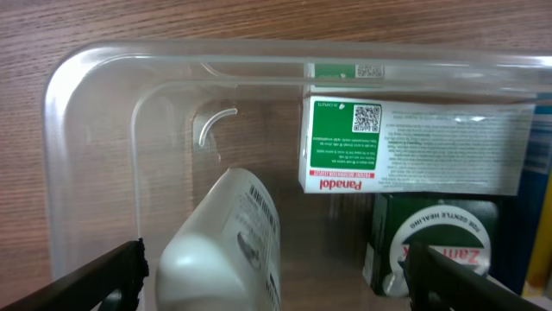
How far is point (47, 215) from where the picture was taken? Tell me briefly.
The camera is separated from point (47, 215) by 6.9 inches.
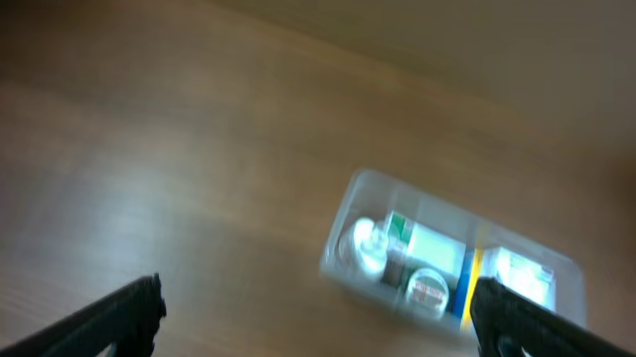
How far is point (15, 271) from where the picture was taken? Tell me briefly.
The camera is separated from point (15, 271) by 14.3 inches.
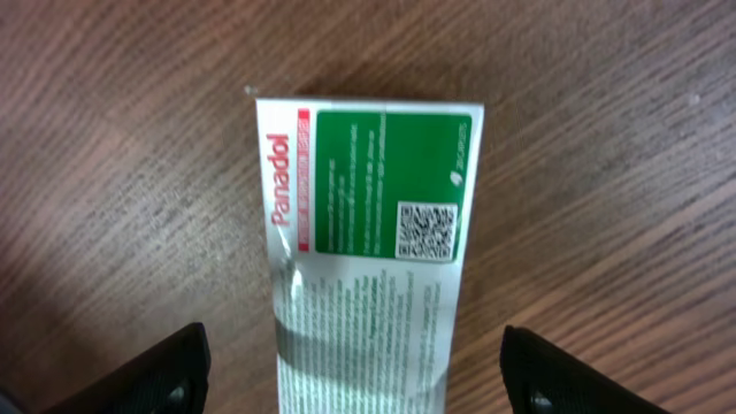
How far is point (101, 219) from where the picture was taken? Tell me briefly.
The camera is separated from point (101, 219) by 5.0 inches.
